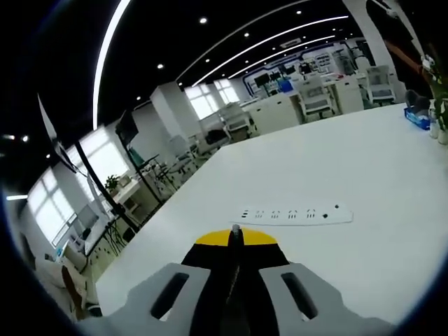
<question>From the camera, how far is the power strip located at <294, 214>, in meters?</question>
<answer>0.294 m</answer>
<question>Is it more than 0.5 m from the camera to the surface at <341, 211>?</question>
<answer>nope</answer>
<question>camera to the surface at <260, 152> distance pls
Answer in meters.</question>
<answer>0.674 m</answer>
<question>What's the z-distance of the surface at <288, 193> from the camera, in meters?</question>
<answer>0.362 m</answer>
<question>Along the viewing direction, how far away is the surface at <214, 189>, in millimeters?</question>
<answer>573 mm</answer>
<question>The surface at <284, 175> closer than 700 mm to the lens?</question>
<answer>yep</answer>
